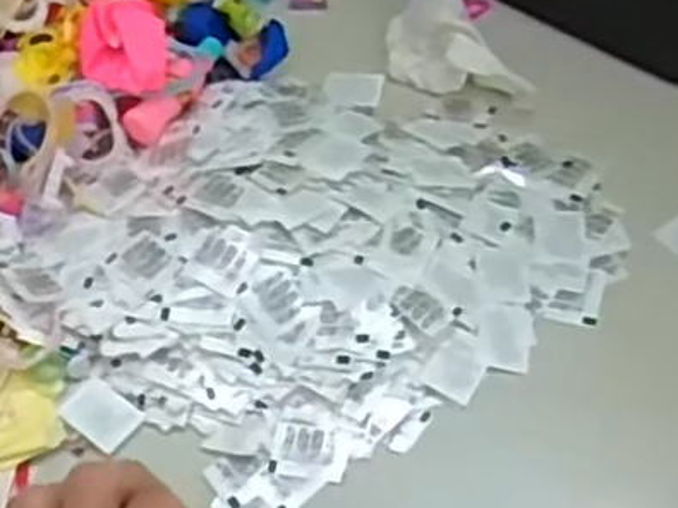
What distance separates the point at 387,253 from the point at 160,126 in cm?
14.2

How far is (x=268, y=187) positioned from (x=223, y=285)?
2.16 inches

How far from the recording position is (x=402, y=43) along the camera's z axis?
1.970 feet

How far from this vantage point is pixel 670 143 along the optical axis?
559 millimetres

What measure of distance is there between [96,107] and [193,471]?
19.5 centimetres

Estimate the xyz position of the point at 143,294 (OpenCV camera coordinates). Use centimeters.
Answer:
(-8.7, 1.8, 48.3)

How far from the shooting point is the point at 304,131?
53.5 cm

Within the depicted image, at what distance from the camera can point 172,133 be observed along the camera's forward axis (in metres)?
0.549

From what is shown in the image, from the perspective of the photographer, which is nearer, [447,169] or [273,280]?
[273,280]

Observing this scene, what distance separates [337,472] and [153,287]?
11.5 centimetres

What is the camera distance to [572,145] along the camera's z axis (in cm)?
55.9

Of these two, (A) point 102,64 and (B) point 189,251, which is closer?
(B) point 189,251

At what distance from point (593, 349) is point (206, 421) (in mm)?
174

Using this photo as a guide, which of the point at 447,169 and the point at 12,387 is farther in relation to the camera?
the point at 447,169

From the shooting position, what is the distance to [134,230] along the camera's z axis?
0.504 m

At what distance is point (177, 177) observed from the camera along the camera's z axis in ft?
1.718

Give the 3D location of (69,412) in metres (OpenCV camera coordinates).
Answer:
(-0.117, 0.069, 0.470)

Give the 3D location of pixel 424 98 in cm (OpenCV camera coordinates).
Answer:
(4.5, -8.2, 58.2)

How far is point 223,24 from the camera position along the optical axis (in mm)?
599

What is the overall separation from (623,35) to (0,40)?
1.062 feet

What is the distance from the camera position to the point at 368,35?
614mm
